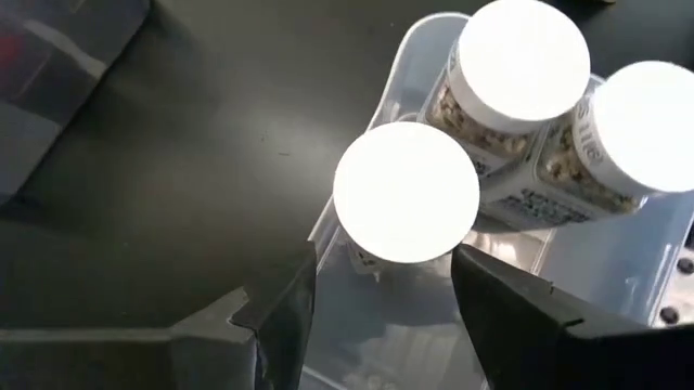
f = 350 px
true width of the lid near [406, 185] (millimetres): 44
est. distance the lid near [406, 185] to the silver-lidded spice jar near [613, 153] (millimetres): 69
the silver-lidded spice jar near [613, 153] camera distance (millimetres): 112
